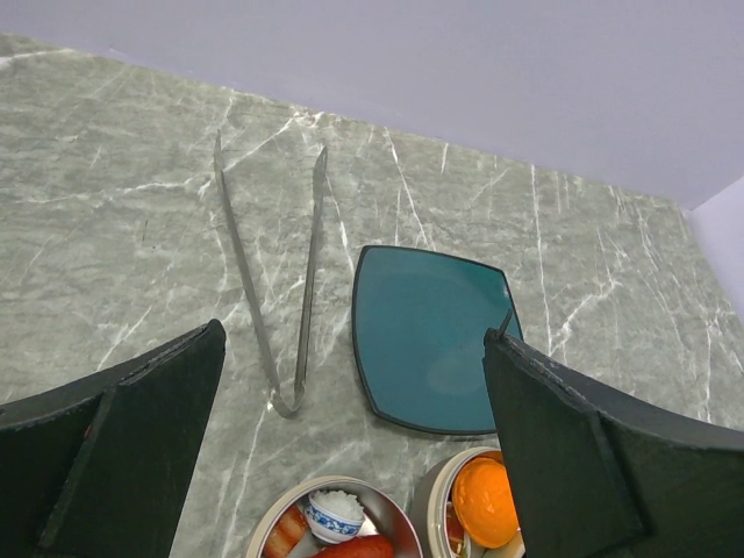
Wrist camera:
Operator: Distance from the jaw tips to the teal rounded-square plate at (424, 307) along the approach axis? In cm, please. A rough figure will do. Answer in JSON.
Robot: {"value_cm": 19}
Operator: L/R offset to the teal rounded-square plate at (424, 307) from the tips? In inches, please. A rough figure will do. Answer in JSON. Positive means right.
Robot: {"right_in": 2}
